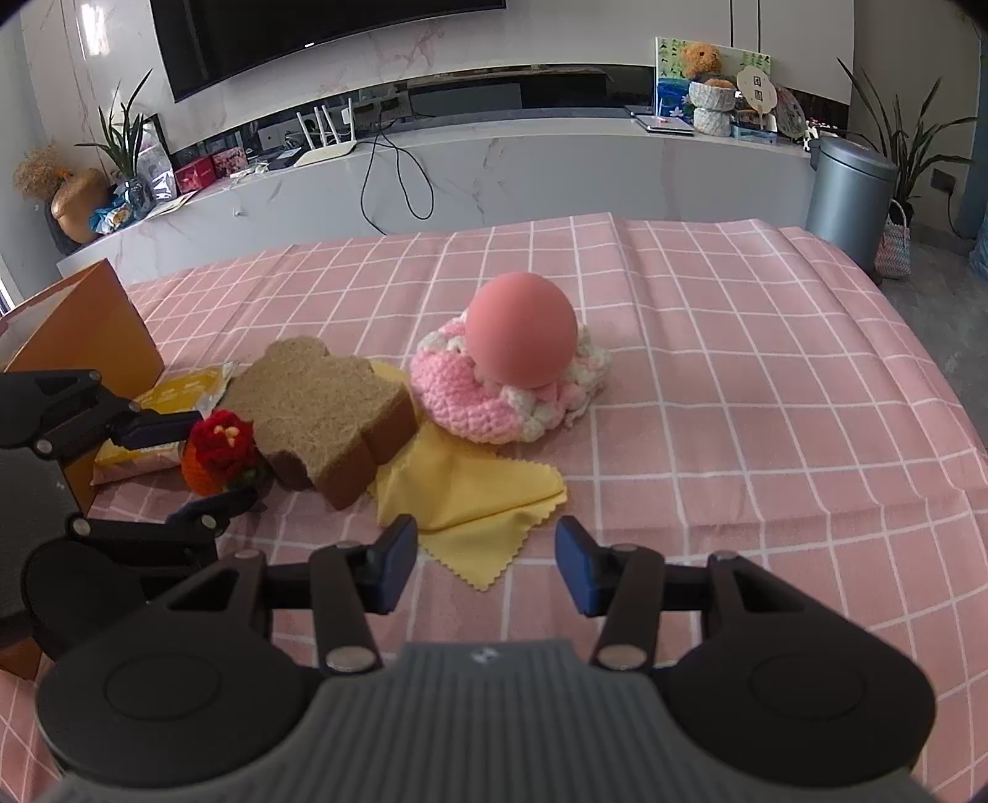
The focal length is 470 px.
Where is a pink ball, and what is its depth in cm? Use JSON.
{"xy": [519, 319], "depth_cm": 19.6}
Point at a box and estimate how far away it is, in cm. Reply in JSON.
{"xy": [197, 174], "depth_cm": 134.3}
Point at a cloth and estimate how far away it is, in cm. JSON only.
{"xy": [475, 503], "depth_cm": 20.2}
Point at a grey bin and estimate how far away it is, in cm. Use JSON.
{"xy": [845, 210], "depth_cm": 86.4}
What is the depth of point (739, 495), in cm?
19.7
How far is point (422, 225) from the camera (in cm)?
131.7
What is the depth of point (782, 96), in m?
0.982
